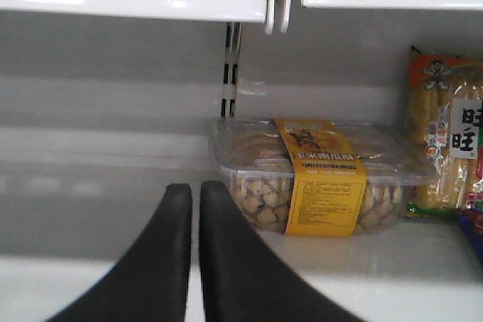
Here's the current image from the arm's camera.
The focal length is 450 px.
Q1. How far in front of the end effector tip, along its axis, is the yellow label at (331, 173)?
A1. roughly 30 cm

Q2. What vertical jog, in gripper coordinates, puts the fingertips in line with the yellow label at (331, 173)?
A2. 16 cm down

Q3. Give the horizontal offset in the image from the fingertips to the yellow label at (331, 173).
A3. 14 cm to the right

